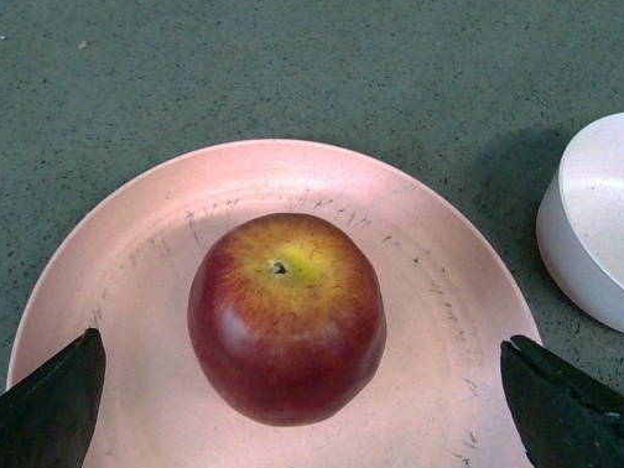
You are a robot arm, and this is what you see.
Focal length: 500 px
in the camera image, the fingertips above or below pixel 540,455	Above
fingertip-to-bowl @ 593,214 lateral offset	Right: 18 cm
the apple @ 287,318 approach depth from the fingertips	5 cm
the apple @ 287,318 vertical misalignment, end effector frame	Down: 3 cm
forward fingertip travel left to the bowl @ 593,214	16 cm
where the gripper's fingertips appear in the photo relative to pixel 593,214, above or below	Below
